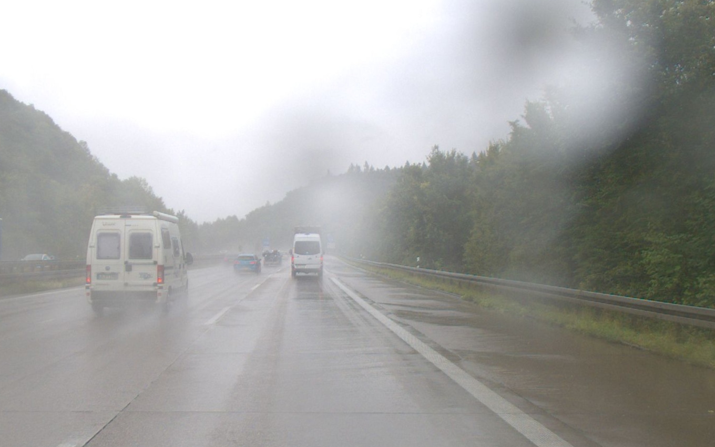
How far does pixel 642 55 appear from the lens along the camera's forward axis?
2284 centimetres

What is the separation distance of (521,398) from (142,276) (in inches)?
480

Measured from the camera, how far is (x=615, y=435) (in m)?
7.56

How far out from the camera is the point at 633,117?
24.1 meters

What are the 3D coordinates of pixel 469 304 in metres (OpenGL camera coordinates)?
(3.72, -2.60, -28.54)

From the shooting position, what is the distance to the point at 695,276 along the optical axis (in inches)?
843

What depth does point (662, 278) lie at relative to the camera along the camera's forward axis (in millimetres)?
21919

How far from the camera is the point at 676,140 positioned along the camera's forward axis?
953 inches

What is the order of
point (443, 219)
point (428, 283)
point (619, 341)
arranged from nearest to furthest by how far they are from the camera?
point (619, 341) → point (428, 283) → point (443, 219)

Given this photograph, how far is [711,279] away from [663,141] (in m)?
5.46

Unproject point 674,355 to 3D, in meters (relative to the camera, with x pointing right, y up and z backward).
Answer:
(4.84, -1.93, -13.20)

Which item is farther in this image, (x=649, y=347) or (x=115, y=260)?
(x=115, y=260)

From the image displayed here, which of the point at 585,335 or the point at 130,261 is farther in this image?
the point at 130,261

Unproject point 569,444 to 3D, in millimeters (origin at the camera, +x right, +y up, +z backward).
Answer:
(1767, -1756, -7128)

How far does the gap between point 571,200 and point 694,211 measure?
8970 millimetres

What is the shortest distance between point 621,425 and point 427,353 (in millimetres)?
5734

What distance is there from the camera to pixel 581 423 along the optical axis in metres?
8.12

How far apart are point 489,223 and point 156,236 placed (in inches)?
1048

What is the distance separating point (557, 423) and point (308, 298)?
44.2 meters

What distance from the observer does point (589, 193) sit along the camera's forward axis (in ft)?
96.5

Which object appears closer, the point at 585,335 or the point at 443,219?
the point at 585,335

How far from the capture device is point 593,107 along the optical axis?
82.1 feet

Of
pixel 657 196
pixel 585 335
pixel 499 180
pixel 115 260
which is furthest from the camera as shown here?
pixel 499 180
